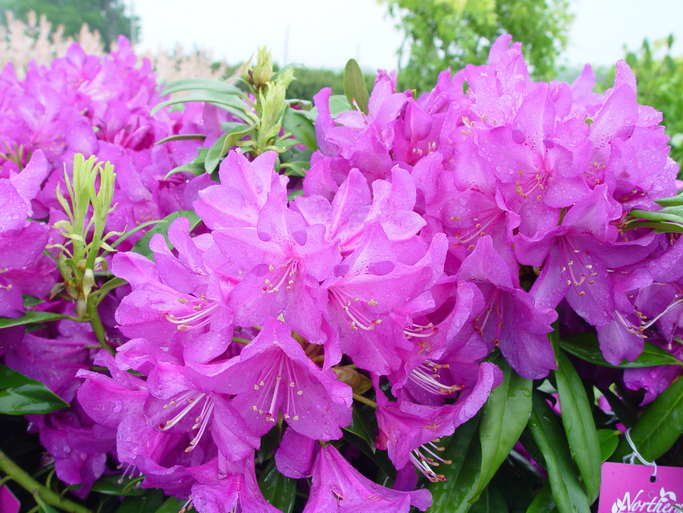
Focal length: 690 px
- Work out how far the wire tie on tag is from the camera's viewpoint. I need it in inches.
= 14.0
- How far is the wire tie on tag seen at x=638, y=456 located from the flower stem seen at x=98, y=327, in inches?
= 11.6
- Now find how far the elongated leaf seen at x=578, y=423 is from the spot at x=350, y=299. I need it in inches.
= 5.5
- Is the flower stem seen at x=98, y=327 less than 30 inches out from the lens? (Y/N)
= Y
- I want to know how far the elongated leaf seen at x=578, y=423 is from the camera. I need it in inches.
= 13.7
